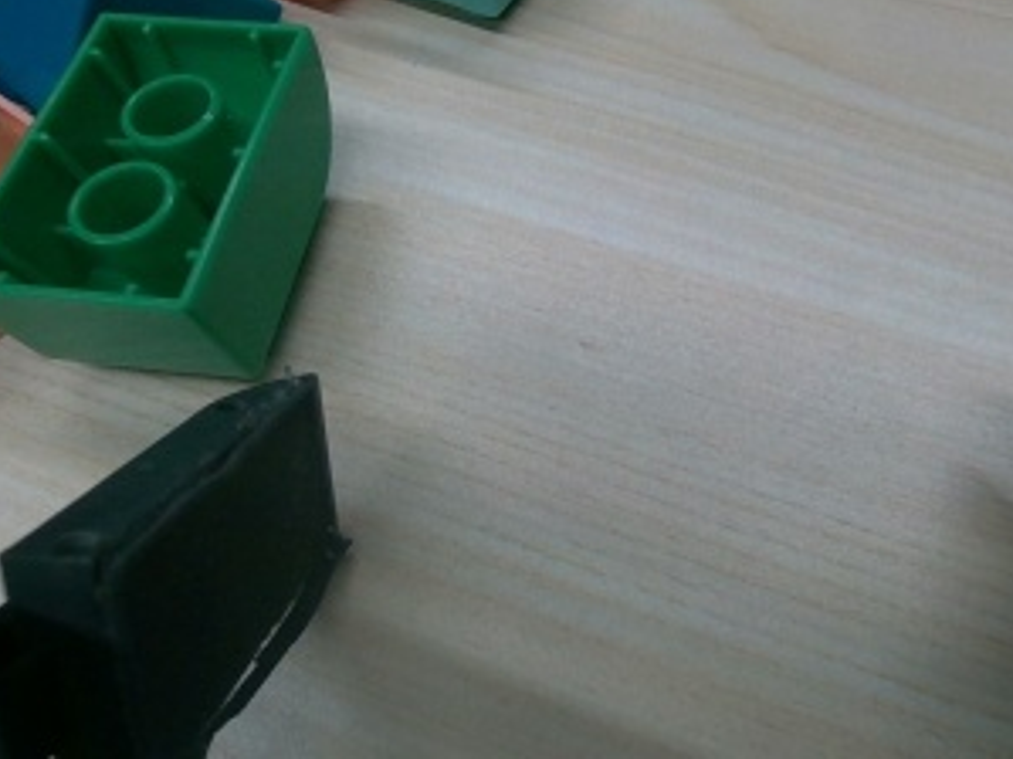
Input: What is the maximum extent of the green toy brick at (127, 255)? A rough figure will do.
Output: ~5 centimetres
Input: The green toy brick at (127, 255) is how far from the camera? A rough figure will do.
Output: ~9 centimetres
